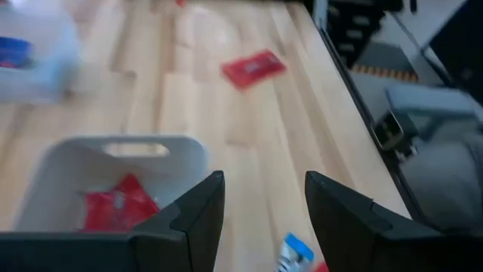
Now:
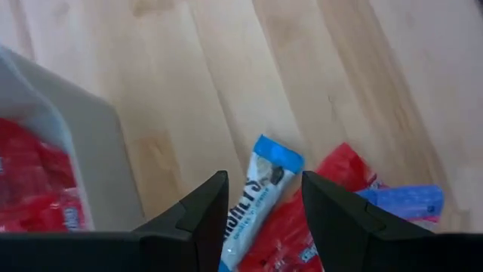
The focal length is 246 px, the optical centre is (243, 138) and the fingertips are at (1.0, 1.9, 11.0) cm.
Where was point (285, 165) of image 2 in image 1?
[304, 254]
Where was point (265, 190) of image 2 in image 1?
[294, 267]
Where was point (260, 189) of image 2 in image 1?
[291, 264]
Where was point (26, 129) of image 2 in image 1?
[140, 186]
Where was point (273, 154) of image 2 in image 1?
[298, 247]
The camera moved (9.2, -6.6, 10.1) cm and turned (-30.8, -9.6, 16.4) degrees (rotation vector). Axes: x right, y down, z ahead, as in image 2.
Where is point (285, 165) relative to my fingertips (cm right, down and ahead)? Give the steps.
Same point in image 1: (304, 254)
Lens distortion: small
Without the rotation = (304, 254) rotated by (30.8, 9.6, -16.4) degrees = (355, 91)
Parallax in y = 91 - 165 = -74 px
Pixels from centre = 91 - 138 = -47 px
Depth = (focal length × move down - pixels from centre × move ahead) / parallax = (246 × (-6.6) - (-47) × 10.1) / (-74) = (-1623.6 - (-474.7)) / (-74) = -1148.9 / (-74) = 15.5 cm
Right of the camera = (x - centre x) × depth / focal length = (285 - 243) × 15.5 / 246 = 2.6 cm
Down from the camera = (y - centre y) × depth / focal length = (165 - 138) × 15.5 / 246 = 1.7 cm
Offset = (right, down, depth) - fingertips = (2.6, 1.7, 15.5) - (1.0, 1.9, 11.0) = (1.6, -0.2, 4.5) cm
Would closing now pinch that exact spot? no
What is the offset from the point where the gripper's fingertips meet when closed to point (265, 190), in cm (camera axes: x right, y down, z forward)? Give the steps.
Same point in image 1: (294, 267)
Lens distortion: small
Without the rotation = (294, 267) rotated by (30.8, 9.6, -16.4) degrees = (346, 105)
Parallax in y = 105 - 190 = -85 px
Pixels from centre = 105 - 138 = -33 px
Depth = (focal length × move down - pixels from centre × move ahead) / parallax = (246 × (-6.6) - (-33) × 10.1) / (-85) = (-1623.6 - (-333.3)) / (-85) = -1290.3 / (-85) = 15.2 cm
Right of the camera = (x - centre x) × depth / focal length = (265 - 243) × 15.2 / 246 = 1.4 cm
Down from the camera = (y - centre y) × depth / focal length = (190 - 138) × 15.2 / 246 = 3.2 cm
Offset = (right, down, depth) - fingertips = (1.4, 3.2, 15.2) - (1.0, 1.9, 11.0) = (0.4, 1.3, 4.2) cm
Would closing now pinch that exact spot? no
